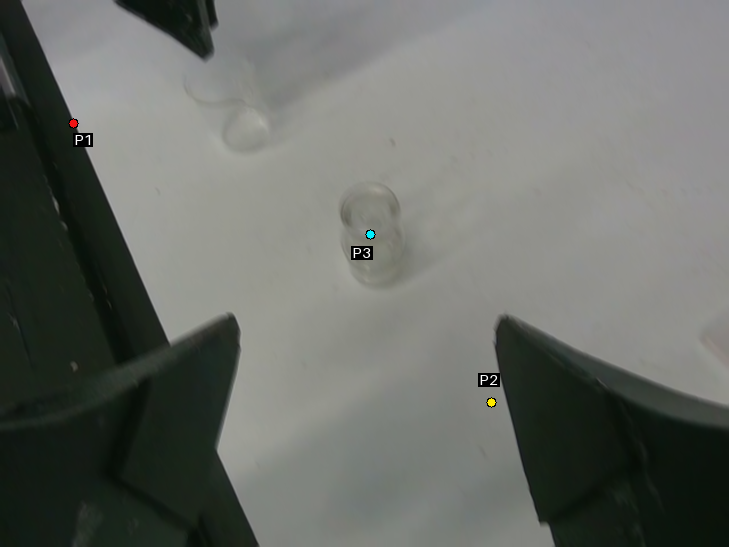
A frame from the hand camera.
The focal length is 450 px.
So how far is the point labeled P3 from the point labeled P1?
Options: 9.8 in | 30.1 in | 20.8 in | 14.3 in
14.3 in
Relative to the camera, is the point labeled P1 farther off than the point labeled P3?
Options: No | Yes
Yes
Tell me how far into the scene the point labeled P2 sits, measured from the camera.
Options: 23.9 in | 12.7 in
12.7 in
